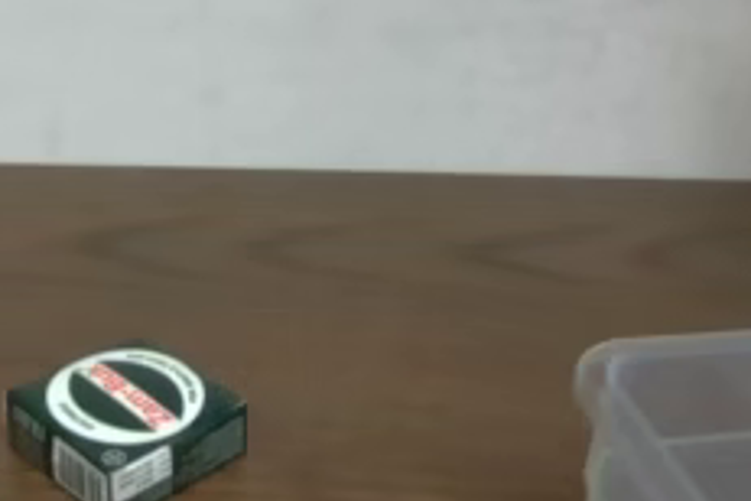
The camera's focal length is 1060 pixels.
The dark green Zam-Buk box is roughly 6.8 cm across.
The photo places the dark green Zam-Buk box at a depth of 36.2 cm.
